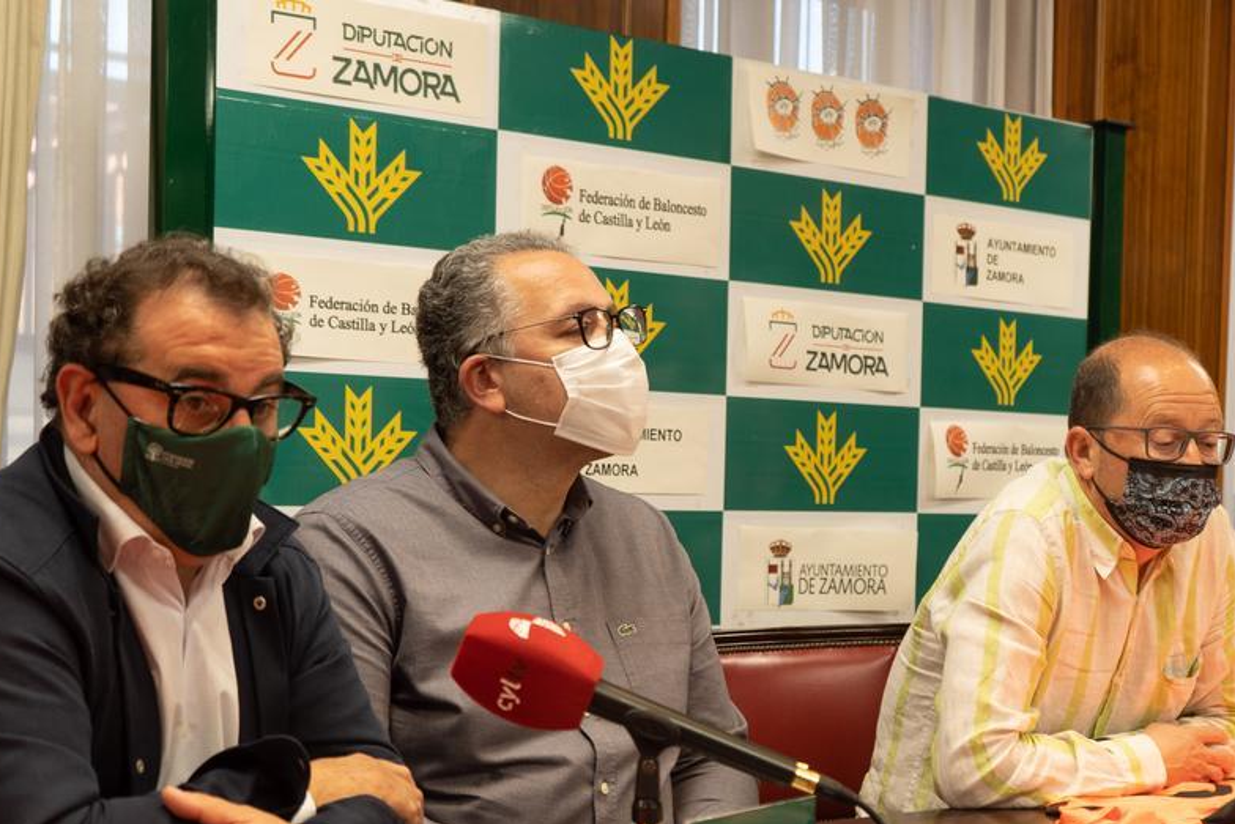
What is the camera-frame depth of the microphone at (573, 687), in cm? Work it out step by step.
Opposite edges: (465, 628), (853, 807)
Physical size across the line of sight ≈ 32.2 cm
Size in the image = √((853 − 465)² + (807 − 628)²) = 427 px
Focal length ≈ 1860 px
Distance = focal length × physical size ÷ size in the image = 1860 × 32.2 ÷ 427 = 140.3 cm
